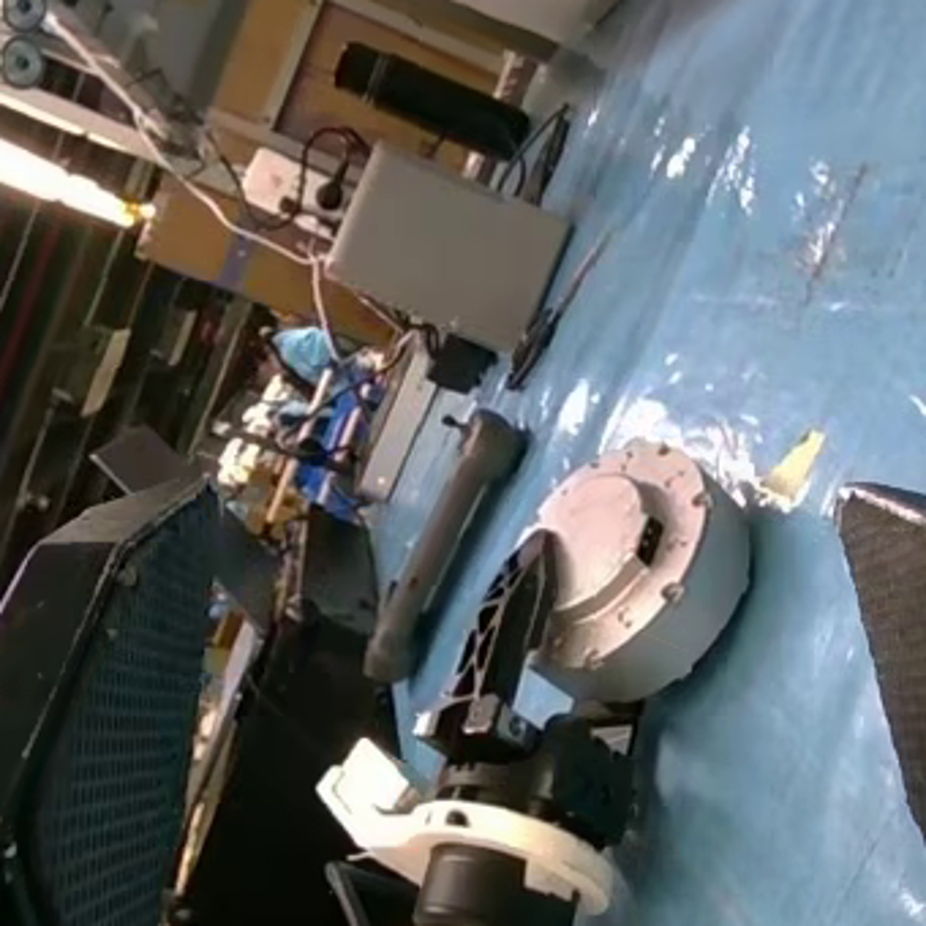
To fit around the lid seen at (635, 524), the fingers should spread 8.6 centimetres.
